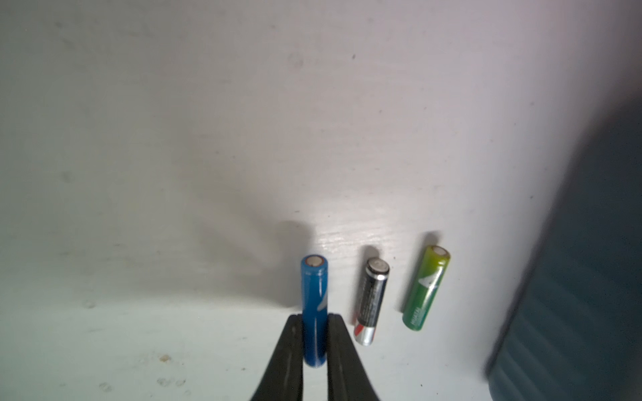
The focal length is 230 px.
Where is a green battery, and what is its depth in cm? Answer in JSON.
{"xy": [435, 261], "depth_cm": 9.9}
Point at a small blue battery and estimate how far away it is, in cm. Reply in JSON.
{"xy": [313, 263], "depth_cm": 8.4}
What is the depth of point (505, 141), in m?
0.09
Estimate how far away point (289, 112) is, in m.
0.07
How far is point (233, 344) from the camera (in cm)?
10.4
